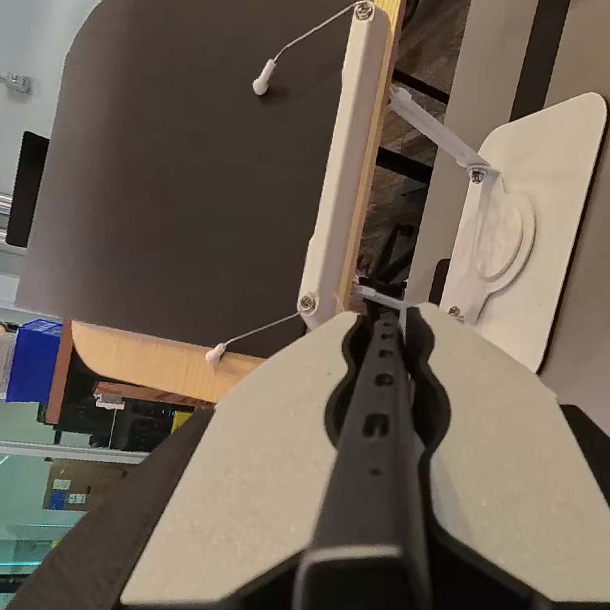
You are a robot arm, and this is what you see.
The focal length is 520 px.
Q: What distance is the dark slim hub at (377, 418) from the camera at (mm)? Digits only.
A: 74
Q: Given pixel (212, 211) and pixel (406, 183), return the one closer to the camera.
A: pixel (212, 211)
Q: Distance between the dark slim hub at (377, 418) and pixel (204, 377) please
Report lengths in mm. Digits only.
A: 320
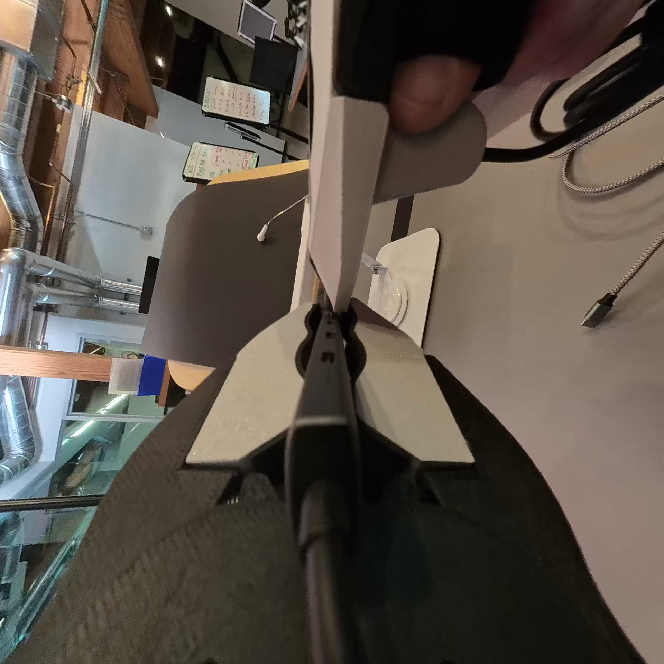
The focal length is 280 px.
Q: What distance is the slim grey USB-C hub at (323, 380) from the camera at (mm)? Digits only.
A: 70
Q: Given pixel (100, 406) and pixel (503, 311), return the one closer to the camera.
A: pixel (503, 311)
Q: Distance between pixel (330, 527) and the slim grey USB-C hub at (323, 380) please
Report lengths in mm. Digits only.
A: 31
